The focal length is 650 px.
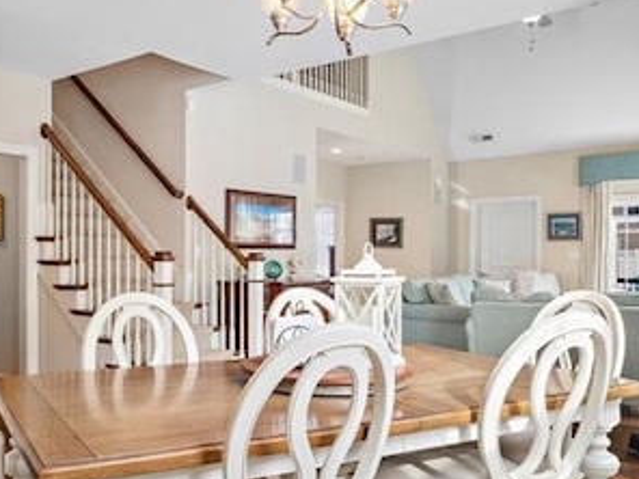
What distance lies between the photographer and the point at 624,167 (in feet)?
30.0

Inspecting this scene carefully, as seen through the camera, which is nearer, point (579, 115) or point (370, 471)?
point (370, 471)

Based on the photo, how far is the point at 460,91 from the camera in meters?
9.18

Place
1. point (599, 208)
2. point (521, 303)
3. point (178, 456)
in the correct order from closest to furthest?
point (178, 456)
point (521, 303)
point (599, 208)

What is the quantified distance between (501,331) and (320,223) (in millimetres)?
4801

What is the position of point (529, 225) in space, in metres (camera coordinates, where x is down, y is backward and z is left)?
(-0.19, -9.91, -3.05)

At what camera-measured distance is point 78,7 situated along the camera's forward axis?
12.1 feet

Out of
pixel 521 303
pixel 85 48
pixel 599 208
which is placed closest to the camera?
pixel 85 48

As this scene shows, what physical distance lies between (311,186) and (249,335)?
2.68m

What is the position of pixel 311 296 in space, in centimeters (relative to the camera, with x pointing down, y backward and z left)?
(25, -280, 4)

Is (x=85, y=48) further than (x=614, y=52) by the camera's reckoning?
No

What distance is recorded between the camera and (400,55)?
8542 mm

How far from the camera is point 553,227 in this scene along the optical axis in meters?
9.71

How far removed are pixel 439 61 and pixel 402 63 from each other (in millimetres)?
544

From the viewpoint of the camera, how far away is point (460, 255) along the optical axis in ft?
33.4

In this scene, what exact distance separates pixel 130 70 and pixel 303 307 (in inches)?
159

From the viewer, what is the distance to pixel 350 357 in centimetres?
139

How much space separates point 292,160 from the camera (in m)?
6.91

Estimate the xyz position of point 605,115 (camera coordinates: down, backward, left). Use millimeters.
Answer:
(-1536, -8532, -3528)

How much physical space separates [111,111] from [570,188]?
6.58 meters

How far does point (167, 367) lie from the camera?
7.69 feet

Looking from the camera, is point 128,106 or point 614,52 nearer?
point 128,106

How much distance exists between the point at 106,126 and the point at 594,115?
602 centimetres
